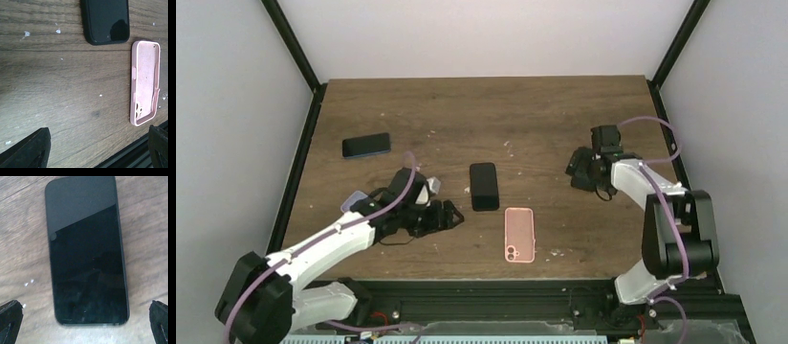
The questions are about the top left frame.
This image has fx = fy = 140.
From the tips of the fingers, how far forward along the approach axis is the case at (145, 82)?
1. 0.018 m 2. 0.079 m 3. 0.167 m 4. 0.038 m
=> 3. 0.167 m
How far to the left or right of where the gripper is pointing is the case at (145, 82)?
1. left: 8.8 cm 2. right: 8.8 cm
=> 2. right: 8.8 cm
